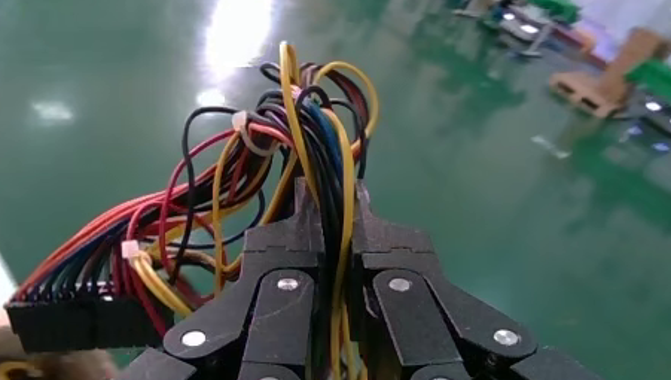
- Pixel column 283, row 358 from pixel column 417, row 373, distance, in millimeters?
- About 19 mm, straight-line.
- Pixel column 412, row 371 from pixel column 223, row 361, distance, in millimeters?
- About 29 mm, straight-line.
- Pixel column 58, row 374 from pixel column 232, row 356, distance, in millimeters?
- About 424 mm, straight-line.
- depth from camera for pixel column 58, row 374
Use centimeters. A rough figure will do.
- It's 47 cm away.
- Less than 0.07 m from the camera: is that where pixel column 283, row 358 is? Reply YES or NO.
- NO.
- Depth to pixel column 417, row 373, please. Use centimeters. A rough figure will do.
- The camera is 9 cm from pixel column 417, row 373.
